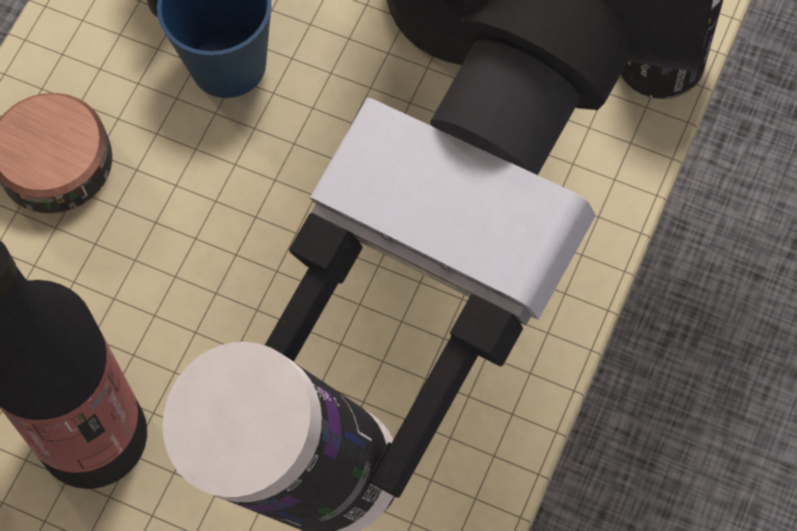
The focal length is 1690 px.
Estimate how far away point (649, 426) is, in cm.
185.4
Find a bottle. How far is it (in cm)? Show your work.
Position in the image: (275, 440)
Edge pixels: (255, 511), (310, 373)
Size in the image = √((310 - 255)² + (511 - 373)²) = 149 px
True size ≈ 6.5 cm
Depth = focal length · true size / size in the image = 1690 · 6.5 / 149 = 73.7 cm
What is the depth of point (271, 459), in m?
0.708
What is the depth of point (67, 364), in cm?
97.2
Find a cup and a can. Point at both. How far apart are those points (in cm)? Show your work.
Cup: pixel (219, 34), depth ≈ 128.2 cm
Can: pixel (53, 153), depth ≈ 121.0 cm
Difference across the image ≈ 14.6 cm
Depth difference = 128.2 - 121.0 = 7.2 cm
Straight-line distance = √(difference across the image² + depth difference²) = √(14.6² + 7.2²) = 16.3 cm
